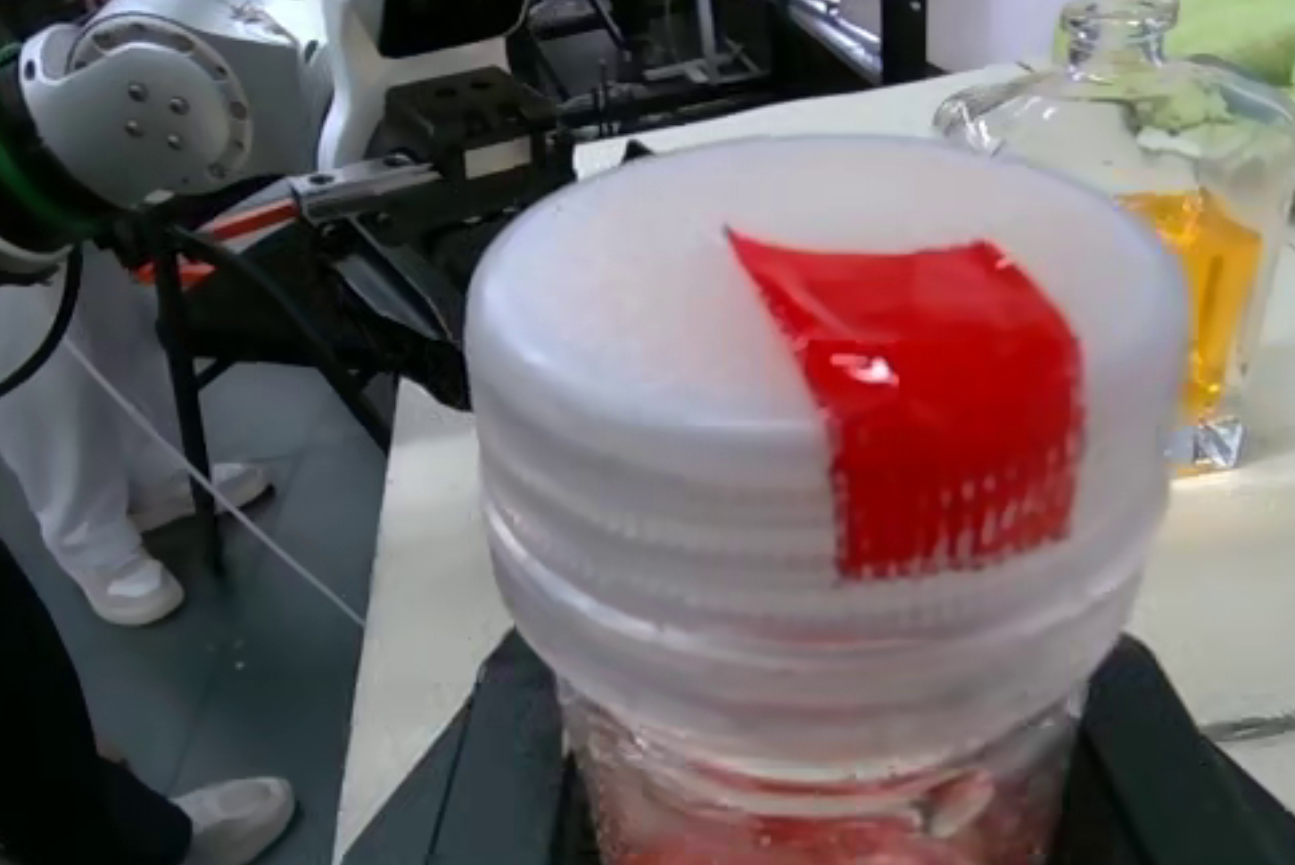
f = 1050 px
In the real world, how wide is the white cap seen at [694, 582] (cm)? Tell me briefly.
Just about 3.7 cm.
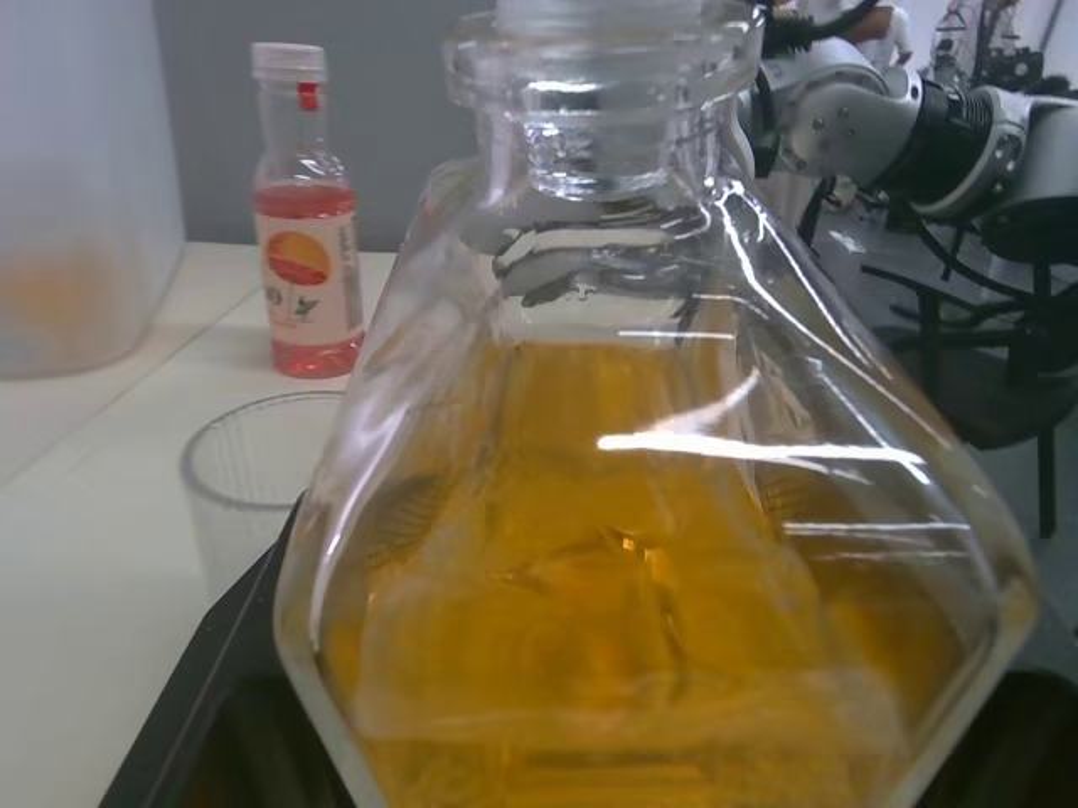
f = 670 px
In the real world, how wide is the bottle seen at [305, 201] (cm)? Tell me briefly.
Just about 5.8 cm.
